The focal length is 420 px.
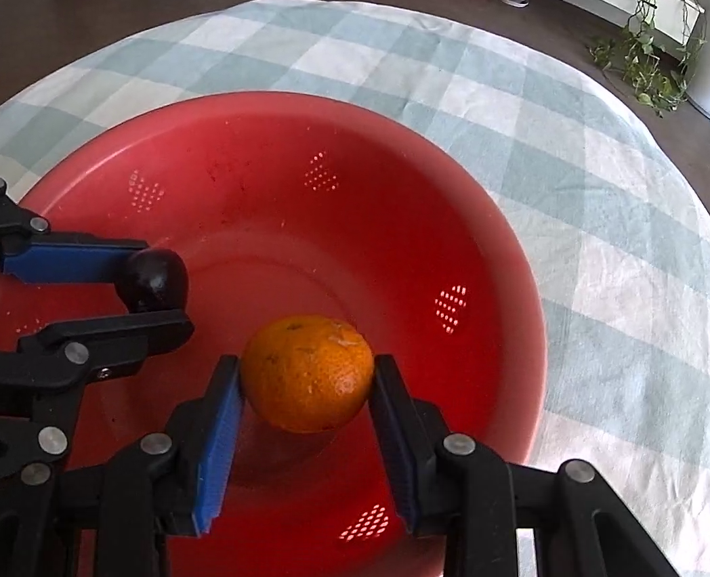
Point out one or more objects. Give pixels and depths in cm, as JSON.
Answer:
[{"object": "large red colander bowl", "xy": [492, 225], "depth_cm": 13.4}, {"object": "checked cloth", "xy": [607, 212], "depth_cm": 21.8}, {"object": "dark plum", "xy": [154, 280], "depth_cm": 12.8}]

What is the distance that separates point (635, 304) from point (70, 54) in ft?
5.933

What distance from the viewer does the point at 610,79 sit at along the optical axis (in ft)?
3.909

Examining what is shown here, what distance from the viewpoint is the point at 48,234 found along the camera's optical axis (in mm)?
111

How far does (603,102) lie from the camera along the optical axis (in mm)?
280

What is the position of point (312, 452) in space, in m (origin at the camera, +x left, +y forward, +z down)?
(0.014, 0.143, 0.060)

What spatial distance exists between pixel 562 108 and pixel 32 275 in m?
0.338

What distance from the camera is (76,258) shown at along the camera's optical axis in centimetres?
11.9

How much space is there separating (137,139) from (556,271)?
0.207 meters

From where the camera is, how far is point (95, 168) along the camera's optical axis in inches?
5.55

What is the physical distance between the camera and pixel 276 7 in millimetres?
315

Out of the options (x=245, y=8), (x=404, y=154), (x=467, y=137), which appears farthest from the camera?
(x=245, y=8)

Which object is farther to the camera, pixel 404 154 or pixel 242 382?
pixel 404 154

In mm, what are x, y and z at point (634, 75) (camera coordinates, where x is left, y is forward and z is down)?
(-1106, 1168, -773)

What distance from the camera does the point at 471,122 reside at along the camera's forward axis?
24.6cm

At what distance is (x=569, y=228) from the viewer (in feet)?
0.687

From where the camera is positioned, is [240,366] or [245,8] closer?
[240,366]

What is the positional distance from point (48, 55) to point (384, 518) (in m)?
1.915
